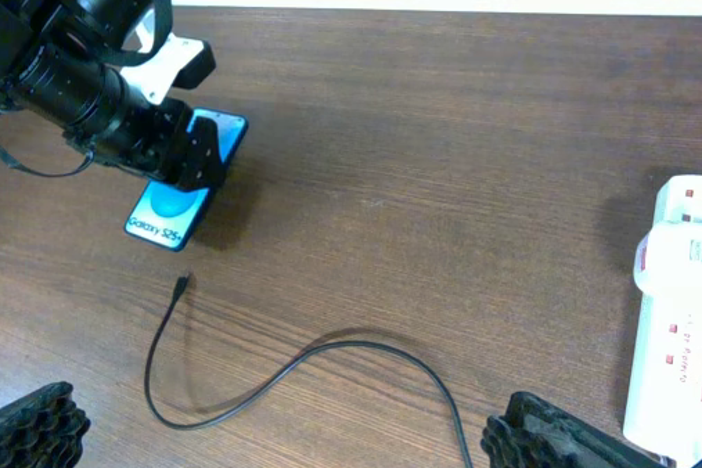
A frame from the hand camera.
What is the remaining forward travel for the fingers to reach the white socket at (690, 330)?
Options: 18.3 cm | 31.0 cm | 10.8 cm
18.3 cm

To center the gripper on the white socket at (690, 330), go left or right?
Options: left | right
right

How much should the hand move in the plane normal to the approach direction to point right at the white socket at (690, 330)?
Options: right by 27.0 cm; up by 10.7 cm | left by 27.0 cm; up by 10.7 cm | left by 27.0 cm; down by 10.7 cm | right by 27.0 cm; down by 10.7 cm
right by 27.0 cm; down by 10.7 cm

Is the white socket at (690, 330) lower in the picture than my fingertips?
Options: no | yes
no

